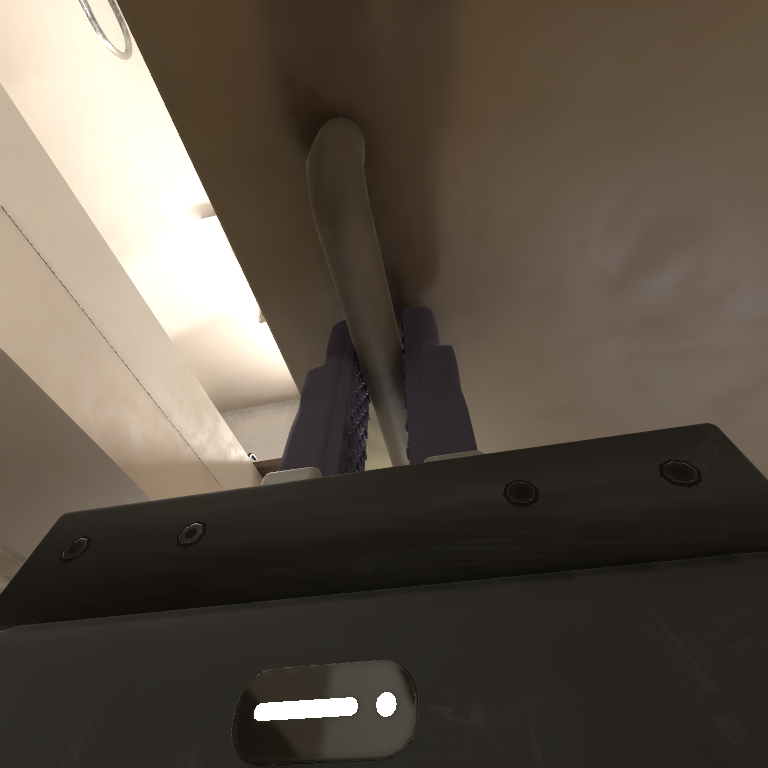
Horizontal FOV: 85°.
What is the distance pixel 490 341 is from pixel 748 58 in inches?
4.10

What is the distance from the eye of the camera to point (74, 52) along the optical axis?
168.6 centimetres

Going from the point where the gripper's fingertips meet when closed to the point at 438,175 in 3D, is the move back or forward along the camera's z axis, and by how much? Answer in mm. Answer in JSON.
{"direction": "back", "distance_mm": 25}

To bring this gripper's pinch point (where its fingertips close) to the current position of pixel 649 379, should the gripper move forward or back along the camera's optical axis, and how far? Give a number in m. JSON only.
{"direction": "forward", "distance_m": 0.030}

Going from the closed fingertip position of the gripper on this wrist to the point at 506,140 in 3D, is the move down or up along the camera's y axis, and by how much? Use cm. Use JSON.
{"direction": "up", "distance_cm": 5.4}

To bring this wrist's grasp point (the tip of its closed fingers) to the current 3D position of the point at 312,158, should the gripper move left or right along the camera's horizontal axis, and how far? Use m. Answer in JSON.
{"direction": "left", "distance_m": 0.017}

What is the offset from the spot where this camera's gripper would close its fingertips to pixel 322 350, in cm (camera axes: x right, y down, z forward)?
(-2.6, 0.3, 1.6)

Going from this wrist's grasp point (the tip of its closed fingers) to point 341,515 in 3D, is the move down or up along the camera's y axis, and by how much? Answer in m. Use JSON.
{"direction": "down", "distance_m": 0.036}

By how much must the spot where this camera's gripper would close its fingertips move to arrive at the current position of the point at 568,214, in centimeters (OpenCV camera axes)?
(5.9, -3.8, -1.7)

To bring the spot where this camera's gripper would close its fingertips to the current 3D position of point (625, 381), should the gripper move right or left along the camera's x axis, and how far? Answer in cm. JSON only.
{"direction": "right", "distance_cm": 10.5}

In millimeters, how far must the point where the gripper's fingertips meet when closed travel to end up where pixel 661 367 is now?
120

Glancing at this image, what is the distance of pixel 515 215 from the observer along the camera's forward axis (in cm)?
13.5

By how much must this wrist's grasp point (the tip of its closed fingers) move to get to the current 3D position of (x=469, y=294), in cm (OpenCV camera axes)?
(3.0, -1.6, 0.1)

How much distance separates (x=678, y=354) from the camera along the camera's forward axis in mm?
173

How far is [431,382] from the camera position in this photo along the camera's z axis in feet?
0.35

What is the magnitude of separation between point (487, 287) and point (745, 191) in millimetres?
83

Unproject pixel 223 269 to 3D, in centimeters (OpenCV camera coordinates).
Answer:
(-88.7, -63.3, 230.1)

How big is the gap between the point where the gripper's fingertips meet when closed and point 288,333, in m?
0.04

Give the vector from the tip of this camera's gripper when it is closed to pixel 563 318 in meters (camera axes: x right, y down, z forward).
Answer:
(0.068, -0.008, 0.009)

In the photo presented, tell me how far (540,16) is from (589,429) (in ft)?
0.53
